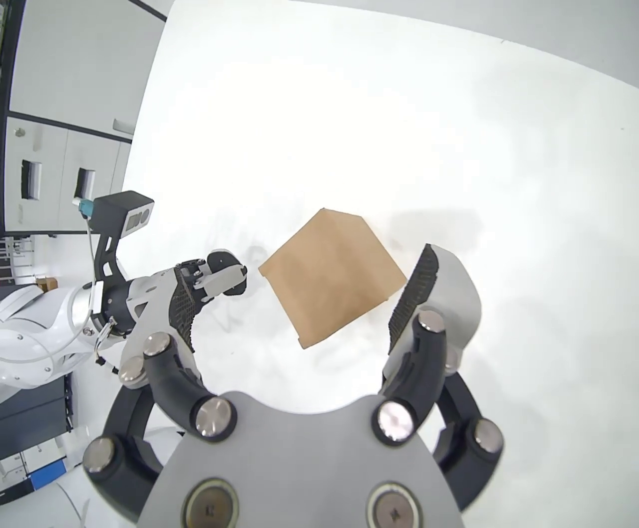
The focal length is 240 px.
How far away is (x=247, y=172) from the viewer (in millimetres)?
330

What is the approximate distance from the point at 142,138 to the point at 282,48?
1.235 ft

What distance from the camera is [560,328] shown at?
16.2 centimetres

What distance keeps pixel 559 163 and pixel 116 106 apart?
94.9 centimetres

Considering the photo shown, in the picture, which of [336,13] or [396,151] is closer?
[396,151]

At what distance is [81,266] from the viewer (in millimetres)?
2628

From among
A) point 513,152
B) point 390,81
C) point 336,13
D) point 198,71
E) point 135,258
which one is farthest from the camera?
point 135,258

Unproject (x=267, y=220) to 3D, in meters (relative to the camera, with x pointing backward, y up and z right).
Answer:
(-0.315, 0.042, -0.057)

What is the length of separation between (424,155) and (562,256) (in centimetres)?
13.2

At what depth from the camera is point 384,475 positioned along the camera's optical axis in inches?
1.86

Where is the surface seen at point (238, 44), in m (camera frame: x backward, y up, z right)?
(-0.325, 0.296, -0.101)

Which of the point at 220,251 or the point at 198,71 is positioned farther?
the point at 198,71

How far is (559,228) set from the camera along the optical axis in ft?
0.53

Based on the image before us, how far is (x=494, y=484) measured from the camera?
188 mm

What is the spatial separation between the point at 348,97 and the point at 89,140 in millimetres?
805

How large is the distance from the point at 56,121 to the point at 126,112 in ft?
0.57

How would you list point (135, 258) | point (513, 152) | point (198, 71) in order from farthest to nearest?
point (135, 258) → point (198, 71) → point (513, 152)

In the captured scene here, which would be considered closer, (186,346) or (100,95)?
(186,346)

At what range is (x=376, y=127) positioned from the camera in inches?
9.11

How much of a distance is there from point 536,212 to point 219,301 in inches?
15.51

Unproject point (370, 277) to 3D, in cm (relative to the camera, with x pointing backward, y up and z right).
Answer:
(-16.2, -1.7, 4.0)

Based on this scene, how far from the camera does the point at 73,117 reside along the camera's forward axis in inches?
23.37

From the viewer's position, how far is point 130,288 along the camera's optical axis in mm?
255
